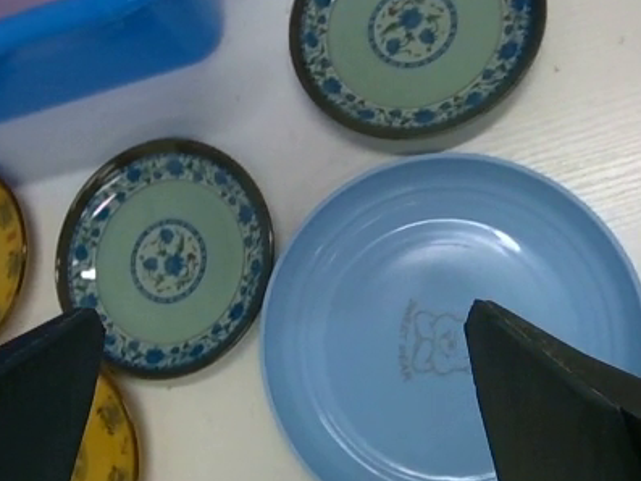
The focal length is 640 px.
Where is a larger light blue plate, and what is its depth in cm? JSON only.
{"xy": [375, 286], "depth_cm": 37.9}
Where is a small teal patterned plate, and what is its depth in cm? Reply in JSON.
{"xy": [167, 231], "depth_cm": 42.4}
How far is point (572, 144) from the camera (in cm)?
36.5
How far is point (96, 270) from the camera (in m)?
0.43
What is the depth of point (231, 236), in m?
0.41
